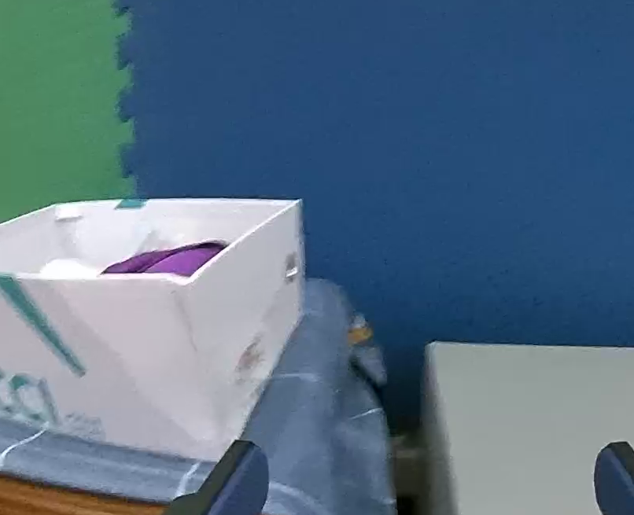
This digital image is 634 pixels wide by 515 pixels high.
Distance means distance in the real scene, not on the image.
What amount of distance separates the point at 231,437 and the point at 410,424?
0.45m

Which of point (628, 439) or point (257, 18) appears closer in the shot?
point (628, 439)

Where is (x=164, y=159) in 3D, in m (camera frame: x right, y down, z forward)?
(-0.207, -0.131, 0.612)

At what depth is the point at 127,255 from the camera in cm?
48.7

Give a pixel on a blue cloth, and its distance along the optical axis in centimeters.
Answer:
(312, 443), 30.0 centimeters

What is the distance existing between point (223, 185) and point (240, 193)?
2.5cm

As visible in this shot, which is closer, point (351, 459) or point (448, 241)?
point (351, 459)

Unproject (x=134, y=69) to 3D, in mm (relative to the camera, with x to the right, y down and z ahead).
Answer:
(-253, -249, 580)

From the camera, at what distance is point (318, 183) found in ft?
1.92

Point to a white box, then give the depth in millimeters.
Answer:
(123, 341), 248 millimeters

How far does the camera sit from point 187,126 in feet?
1.95

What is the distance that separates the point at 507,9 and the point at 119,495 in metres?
0.58

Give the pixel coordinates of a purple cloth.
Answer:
(167, 263)

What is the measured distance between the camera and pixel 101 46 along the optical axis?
576 mm

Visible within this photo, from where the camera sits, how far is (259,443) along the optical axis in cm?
28.8

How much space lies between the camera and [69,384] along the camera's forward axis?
26.6 cm

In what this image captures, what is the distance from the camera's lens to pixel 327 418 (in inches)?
13.77

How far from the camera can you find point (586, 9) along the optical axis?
0.45 meters

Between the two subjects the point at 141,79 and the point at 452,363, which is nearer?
the point at 452,363

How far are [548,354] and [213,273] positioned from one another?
370 millimetres
